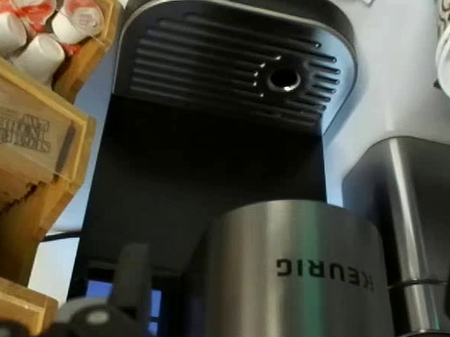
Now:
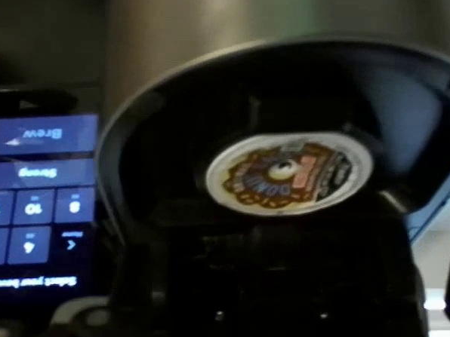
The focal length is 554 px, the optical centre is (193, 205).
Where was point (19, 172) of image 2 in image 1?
hidden
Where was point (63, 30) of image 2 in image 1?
[141, 224]
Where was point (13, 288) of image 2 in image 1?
out of view
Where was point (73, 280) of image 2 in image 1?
out of view
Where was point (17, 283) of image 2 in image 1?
out of view
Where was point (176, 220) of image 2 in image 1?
out of view
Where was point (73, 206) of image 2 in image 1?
out of view
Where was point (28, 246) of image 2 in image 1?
out of view
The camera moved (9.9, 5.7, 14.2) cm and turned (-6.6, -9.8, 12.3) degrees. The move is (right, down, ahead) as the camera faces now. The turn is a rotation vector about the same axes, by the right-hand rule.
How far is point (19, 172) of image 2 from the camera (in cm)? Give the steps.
In image 1: hidden, so can't triangulate
Estimated depth ~ 24.9 cm
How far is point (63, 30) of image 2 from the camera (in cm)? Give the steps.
In image 1: (141, 224)
Lens distortion: small
Without the rotation = (141, 224) rotated by (6.6, 9.8, -12.3) degrees = (234, 161)
Parallax in x = 234 - 63 = 171 px
Pixels from centre = 234 - 193 = 41 px
Depth = (focal length * move right - pixels from centre * move ahead) / parallax = (554 * 9.9 - 41 * 14.2) / 171 = (5484.6 - 582.2) / 171 = 4902.4 / 171 = 28.7 cm
